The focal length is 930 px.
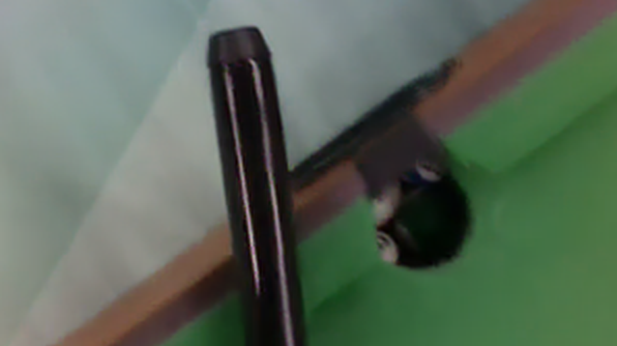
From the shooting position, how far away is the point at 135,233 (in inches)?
13.37

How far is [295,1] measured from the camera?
1.120ft

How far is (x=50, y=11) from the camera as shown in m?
0.33

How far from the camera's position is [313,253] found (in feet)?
0.91

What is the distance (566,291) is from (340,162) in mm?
83

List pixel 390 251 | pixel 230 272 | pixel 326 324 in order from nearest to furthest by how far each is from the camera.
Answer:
pixel 230 272
pixel 326 324
pixel 390 251

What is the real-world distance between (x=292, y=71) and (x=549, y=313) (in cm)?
12.3

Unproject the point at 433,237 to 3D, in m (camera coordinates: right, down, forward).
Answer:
(0.042, 0.022, 0.318)

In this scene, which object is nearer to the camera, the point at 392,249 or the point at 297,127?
the point at 392,249

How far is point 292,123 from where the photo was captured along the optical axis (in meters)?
0.34

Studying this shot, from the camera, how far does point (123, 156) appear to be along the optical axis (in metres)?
0.34

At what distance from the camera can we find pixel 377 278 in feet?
0.97

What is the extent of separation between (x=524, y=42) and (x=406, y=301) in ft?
0.29

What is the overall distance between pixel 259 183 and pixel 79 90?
4.26 inches

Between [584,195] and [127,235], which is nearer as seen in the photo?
[584,195]

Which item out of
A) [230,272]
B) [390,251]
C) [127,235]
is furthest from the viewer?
[127,235]

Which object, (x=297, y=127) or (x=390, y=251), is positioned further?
(x=297, y=127)

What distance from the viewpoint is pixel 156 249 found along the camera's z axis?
0.34 metres

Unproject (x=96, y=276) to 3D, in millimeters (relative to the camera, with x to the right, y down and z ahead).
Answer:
(-78, 38, 339)

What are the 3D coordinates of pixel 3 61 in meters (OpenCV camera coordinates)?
(-0.109, -0.040, 0.330)

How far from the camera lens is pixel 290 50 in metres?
0.34

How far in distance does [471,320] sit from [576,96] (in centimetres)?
7.7

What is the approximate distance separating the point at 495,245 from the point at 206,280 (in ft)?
0.31
